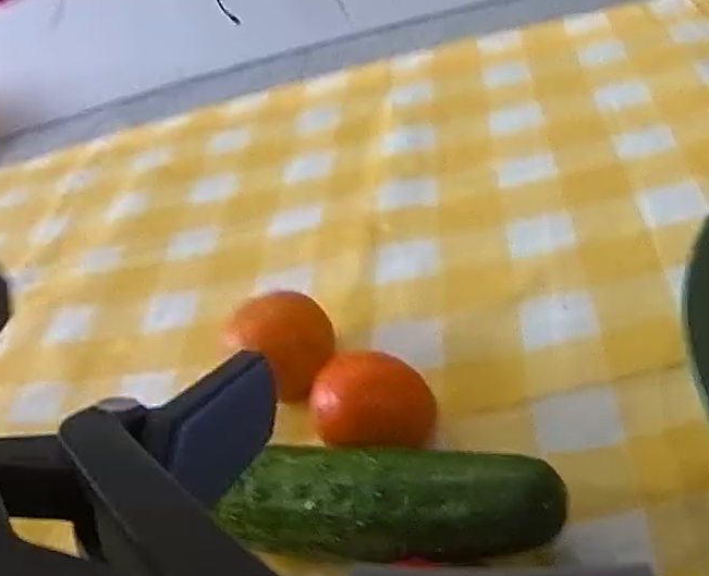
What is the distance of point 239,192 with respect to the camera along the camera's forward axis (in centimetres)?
47.4

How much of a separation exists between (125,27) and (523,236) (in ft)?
5.14

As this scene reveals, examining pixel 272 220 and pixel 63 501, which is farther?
pixel 272 220

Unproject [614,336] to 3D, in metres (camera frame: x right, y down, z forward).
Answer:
(0.097, 0.020, 0.296)

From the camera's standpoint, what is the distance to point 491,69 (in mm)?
496

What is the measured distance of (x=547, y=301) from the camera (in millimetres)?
324

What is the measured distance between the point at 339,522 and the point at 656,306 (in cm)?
14.9

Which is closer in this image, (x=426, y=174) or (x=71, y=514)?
(x=71, y=514)

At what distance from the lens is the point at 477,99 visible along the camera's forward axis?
0.47 meters

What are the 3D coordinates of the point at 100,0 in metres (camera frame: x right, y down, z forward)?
(-0.582, -0.610, 1.676)

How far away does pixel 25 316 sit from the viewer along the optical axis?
442mm

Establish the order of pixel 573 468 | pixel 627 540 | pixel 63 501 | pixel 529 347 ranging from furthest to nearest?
1. pixel 529 347
2. pixel 573 468
3. pixel 627 540
4. pixel 63 501

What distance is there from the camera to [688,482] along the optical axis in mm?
238

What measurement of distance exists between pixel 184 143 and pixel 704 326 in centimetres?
42.5

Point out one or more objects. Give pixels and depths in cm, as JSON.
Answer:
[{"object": "yellow-and-white checked tablecloth", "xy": [513, 136], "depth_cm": 42.8}]

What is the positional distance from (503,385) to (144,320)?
7.54 inches

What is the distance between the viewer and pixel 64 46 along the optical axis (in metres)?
1.75

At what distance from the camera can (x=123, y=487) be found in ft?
0.26
